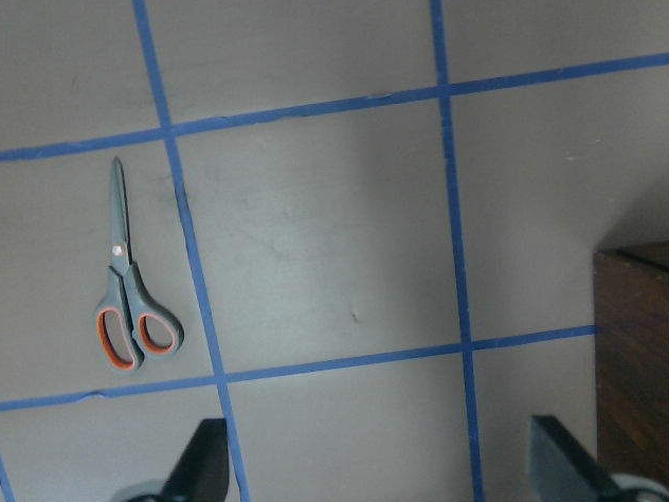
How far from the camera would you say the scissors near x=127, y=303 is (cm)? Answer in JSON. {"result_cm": 46.1}
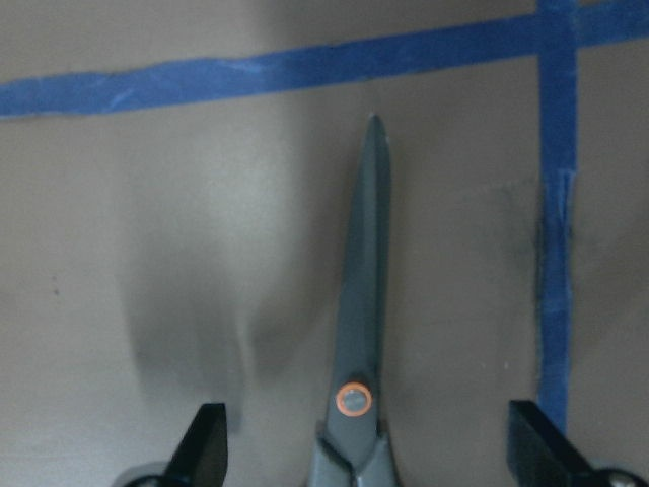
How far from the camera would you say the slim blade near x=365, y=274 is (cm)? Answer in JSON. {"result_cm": 13.8}
